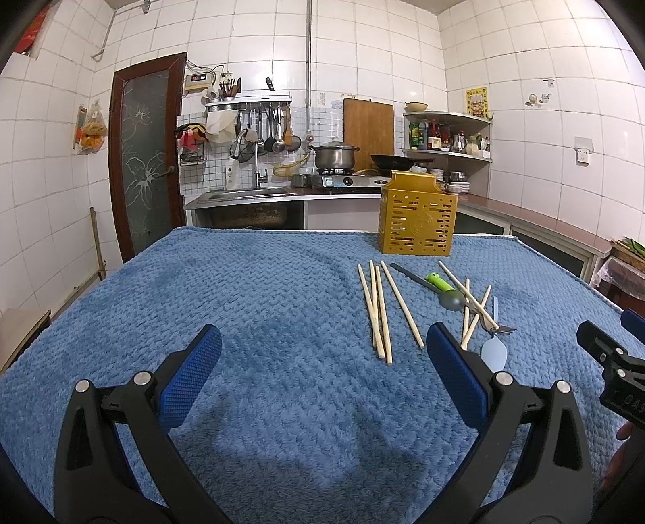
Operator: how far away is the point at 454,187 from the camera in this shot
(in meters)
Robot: Estimated at 1.628 m.
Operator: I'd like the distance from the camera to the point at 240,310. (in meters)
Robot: Close to 0.301 m.
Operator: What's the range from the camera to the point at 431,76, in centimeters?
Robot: The depth is 169.4 cm.
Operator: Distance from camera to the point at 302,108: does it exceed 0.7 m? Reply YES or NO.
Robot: YES
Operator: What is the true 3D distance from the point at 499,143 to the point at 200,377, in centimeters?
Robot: Around 214.5 cm.
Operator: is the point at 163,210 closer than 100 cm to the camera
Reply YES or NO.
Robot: NO
